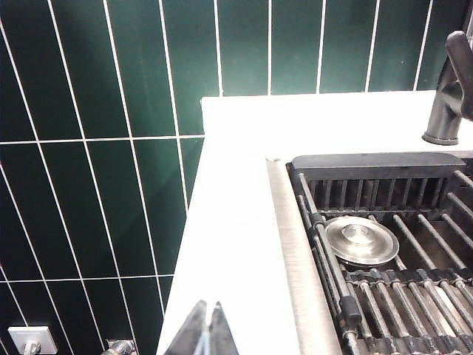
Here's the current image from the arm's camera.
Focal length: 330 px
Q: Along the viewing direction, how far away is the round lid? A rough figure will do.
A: 37 centimeters from the camera.
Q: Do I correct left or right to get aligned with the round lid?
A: Pretty sure it's right.
